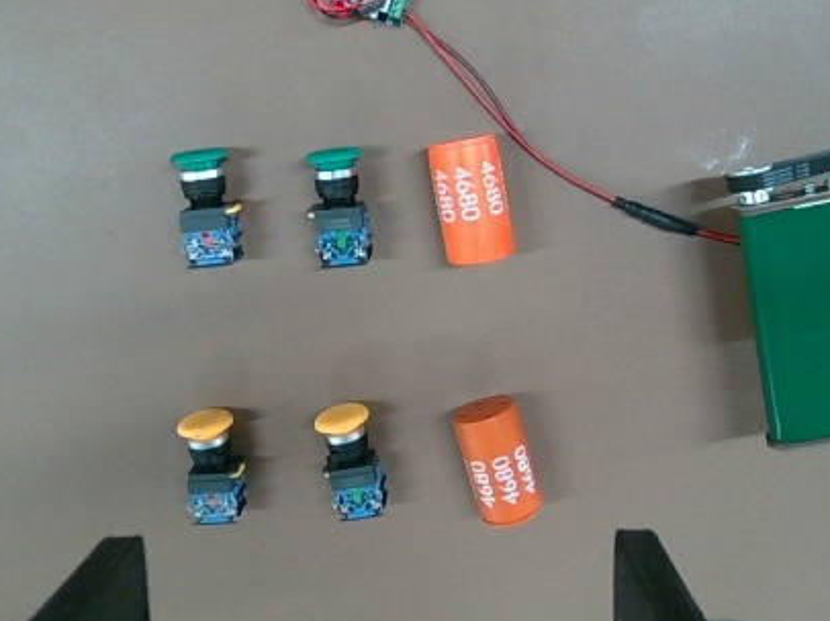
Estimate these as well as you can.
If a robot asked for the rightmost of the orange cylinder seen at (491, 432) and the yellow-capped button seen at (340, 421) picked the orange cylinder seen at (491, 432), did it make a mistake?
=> no
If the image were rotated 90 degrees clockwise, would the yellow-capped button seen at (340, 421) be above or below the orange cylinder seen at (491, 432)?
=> above
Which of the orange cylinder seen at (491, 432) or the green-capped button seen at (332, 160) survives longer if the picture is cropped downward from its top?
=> the orange cylinder
